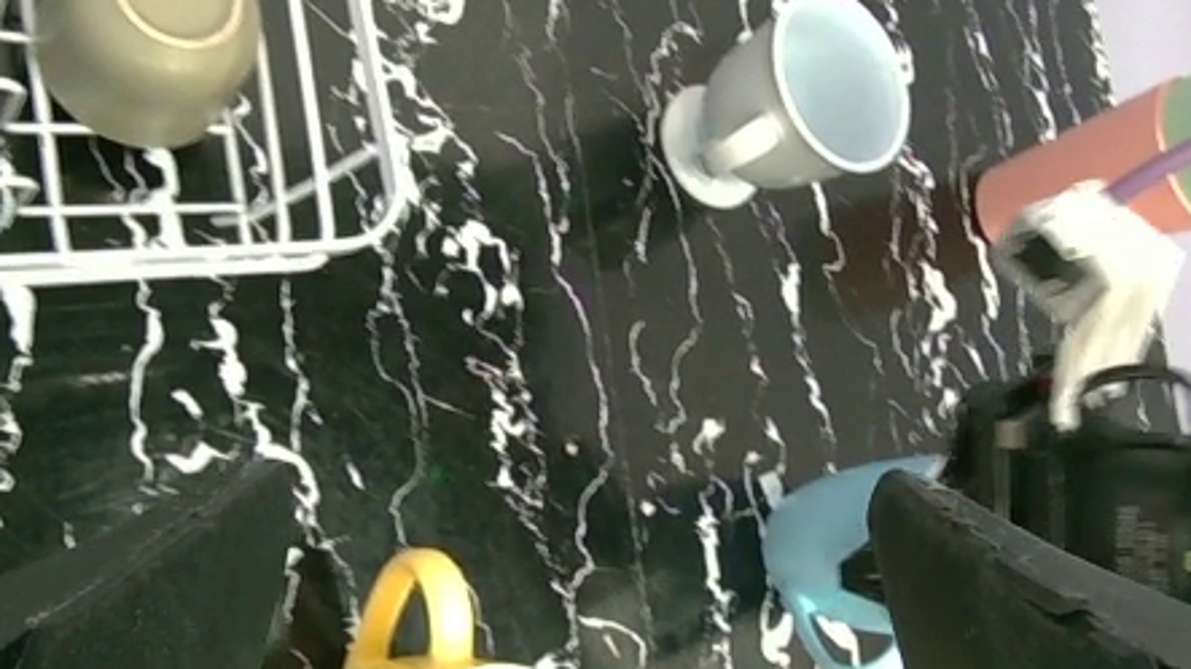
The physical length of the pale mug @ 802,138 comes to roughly 0.12m.
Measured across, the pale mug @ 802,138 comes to 0.08m.
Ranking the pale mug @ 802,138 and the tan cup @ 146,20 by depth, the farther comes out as the pale mug.
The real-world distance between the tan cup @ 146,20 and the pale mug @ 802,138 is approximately 0.26m.
